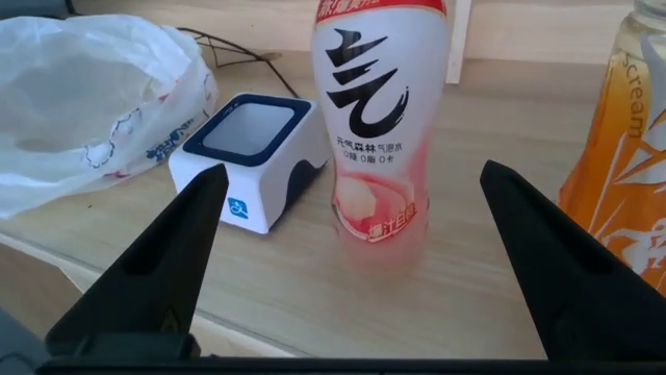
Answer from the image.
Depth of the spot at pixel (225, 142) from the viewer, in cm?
Depth: 28.3 cm.
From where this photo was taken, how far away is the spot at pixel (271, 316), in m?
Approximately 0.226 m.
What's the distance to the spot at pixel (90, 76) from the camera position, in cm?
Close to 48.6 cm.
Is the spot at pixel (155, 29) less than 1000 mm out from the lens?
yes
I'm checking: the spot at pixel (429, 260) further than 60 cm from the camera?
no
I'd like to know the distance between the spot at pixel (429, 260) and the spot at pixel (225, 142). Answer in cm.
About 18.7 cm, straight-line.
